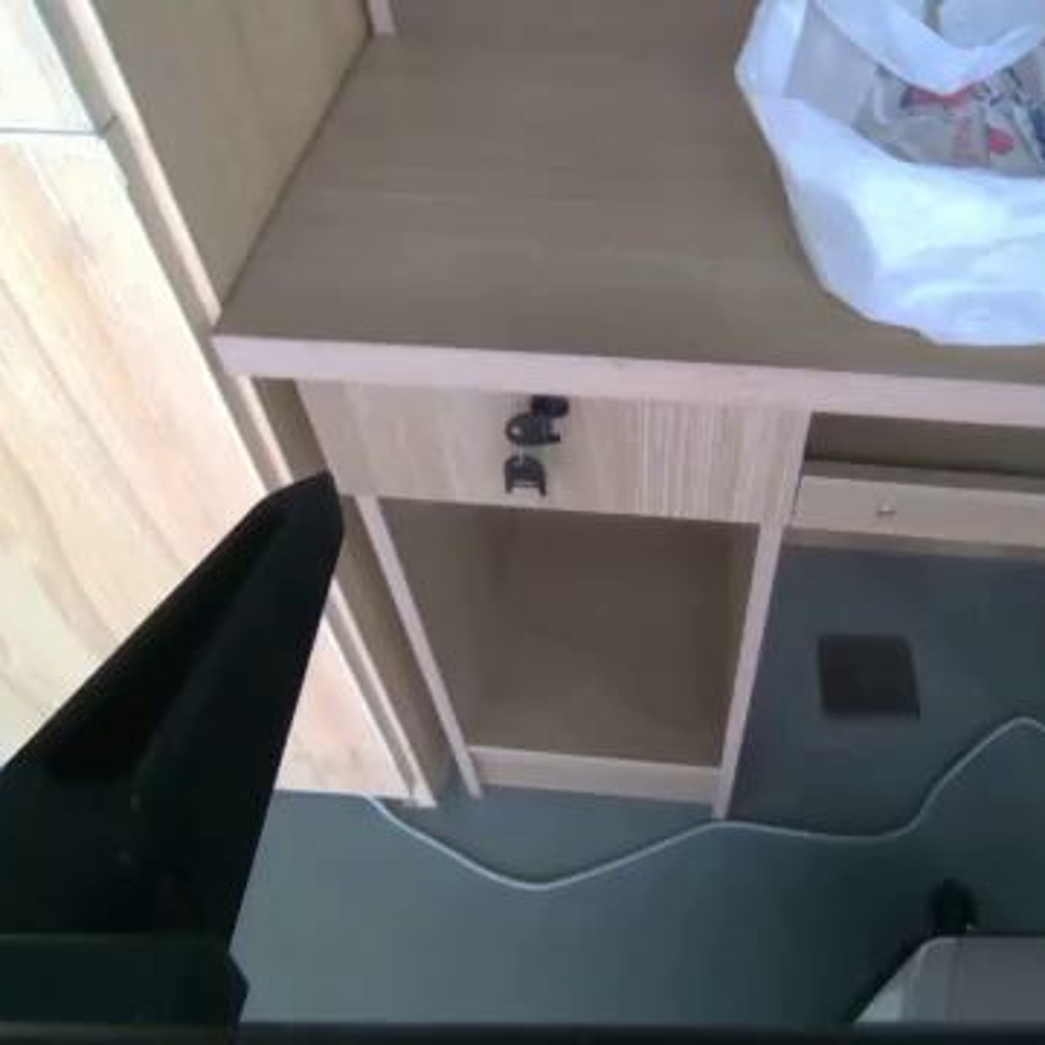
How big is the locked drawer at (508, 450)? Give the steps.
Physical span ≈ 28.5 cm
Edge pixels: (320, 440), (795, 467)
Apparent span = √((795 − 320)² + (467 − 440)²) = 476 px
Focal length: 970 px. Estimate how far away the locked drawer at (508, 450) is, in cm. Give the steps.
Distance = focal length × physical span / apparent span = 970 × 28.5 / 476 = 58.1 cm
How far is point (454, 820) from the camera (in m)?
1.047
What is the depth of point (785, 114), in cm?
49.3
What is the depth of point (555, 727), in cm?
97.7
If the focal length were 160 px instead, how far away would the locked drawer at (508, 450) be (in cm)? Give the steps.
Distance = focal length × physical span / apparent span = 160 × 28.5 / 476 = 9.6 cm
